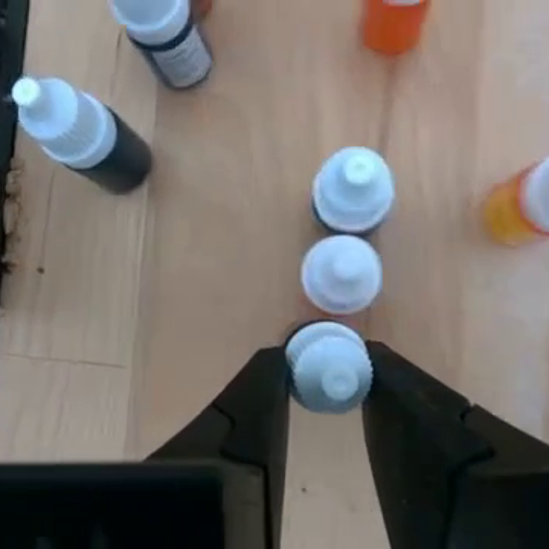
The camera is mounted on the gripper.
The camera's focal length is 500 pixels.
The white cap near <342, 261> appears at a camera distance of 10 centimeters.
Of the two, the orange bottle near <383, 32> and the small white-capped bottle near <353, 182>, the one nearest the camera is the small white-capped bottle.
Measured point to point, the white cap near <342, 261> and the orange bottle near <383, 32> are 7 centimeters apart.
